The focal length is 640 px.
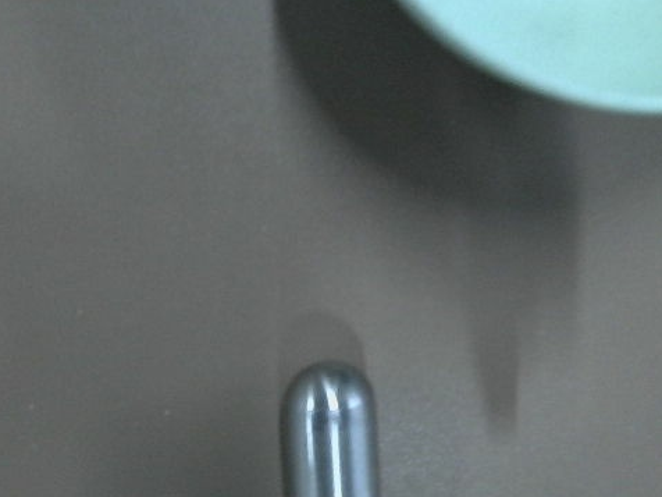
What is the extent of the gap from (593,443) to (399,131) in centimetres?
10.6

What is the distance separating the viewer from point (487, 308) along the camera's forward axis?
0.180m

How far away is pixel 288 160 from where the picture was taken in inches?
6.77

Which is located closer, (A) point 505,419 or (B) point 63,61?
(B) point 63,61

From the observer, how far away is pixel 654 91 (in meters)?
0.121

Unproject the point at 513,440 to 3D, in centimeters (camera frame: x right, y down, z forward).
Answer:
(5.3, 5.5, 18.7)

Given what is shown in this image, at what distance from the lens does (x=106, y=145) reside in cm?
16.9

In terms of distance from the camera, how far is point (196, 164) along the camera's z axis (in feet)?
0.561

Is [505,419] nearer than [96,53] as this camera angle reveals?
No

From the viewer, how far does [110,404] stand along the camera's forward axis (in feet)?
0.588

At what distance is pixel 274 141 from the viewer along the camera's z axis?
0.171 meters

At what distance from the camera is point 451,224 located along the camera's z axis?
176 millimetres

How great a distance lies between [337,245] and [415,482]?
7.2cm

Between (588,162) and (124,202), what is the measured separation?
12.7 centimetres

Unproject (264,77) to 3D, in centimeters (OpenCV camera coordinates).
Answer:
(-1.7, -4.5, 16.8)

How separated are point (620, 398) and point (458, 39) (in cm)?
12.5

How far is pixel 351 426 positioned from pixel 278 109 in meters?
0.085

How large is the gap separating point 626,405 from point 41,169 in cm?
17.5

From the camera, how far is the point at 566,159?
175 mm

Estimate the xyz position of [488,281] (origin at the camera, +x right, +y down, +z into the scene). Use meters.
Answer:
(0.044, 0.009, 0.179)
